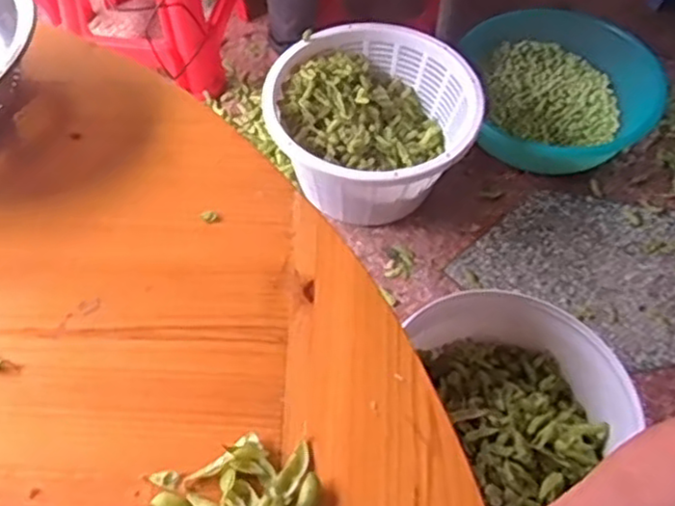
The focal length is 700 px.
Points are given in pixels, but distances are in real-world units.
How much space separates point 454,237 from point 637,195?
1.416 ft

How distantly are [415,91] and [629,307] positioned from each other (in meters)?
0.594

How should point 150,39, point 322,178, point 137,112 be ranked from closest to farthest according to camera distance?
point 137,112 → point 322,178 → point 150,39

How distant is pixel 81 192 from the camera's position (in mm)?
527

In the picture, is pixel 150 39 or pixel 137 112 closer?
pixel 137 112

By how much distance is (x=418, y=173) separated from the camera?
4.067ft

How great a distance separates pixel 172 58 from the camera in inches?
59.38

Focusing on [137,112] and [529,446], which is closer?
[137,112]

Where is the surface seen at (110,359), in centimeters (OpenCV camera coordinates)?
(-14.9, 6.9, 45.2)

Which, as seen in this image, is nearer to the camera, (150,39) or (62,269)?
(62,269)

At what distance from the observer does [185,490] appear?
41.0 centimetres

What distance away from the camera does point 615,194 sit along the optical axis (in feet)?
5.175

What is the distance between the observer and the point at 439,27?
157.7 cm

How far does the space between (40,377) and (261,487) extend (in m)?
0.161

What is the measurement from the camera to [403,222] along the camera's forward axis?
4.835 ft

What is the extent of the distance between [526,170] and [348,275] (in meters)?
1.123

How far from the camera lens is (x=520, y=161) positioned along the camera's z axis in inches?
58.70

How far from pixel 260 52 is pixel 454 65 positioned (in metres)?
0.533

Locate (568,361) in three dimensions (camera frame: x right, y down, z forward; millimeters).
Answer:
(307, 143, 1008)

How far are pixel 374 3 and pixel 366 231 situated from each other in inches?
32.44

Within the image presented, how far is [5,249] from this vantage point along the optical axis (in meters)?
0.494

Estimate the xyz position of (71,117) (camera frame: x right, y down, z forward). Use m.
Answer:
(-0.227, -0.116, 0.569)

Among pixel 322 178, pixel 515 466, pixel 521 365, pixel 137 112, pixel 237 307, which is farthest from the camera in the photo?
pixel 322 178
